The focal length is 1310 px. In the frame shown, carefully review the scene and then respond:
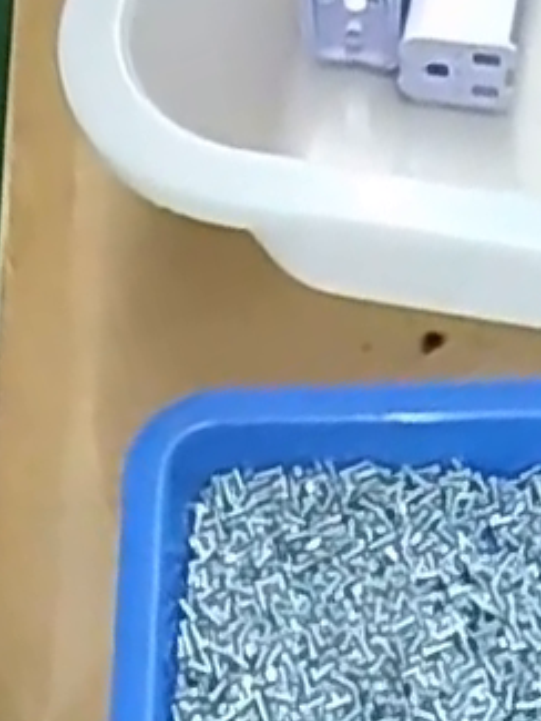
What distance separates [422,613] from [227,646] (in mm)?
47

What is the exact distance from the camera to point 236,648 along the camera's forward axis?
30.2cm

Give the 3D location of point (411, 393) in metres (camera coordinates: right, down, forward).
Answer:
(0.035, 0.008, 0.323)

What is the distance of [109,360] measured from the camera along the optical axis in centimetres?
36.6

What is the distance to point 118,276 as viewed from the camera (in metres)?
0.38

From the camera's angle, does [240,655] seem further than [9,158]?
No

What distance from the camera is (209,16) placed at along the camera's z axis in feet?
1.25

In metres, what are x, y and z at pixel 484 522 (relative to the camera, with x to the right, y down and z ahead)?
(0.053, 0.040, 0.322)

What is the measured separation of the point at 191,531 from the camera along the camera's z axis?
321mm

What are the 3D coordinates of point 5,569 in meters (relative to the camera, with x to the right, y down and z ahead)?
(-0.066, 0.052, 0.331)

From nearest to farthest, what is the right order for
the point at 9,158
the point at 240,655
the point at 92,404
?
1. the point at 240,655
2. the point at 92,404
3. the point at 9,158

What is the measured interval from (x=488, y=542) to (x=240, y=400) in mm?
70

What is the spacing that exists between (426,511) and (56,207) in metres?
0.14

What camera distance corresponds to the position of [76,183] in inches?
15.29

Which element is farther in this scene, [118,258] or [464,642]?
[118,258]

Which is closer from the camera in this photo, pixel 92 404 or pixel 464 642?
pixel 464 642

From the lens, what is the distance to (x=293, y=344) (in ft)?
1.17

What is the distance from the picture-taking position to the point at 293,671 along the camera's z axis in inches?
11.80

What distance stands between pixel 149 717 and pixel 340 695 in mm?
44

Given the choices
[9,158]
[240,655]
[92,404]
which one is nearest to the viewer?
[240,655]

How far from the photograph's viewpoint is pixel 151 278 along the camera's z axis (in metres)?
0.38

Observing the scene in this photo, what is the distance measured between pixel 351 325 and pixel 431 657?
9.8 cm

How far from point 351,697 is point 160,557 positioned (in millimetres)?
56
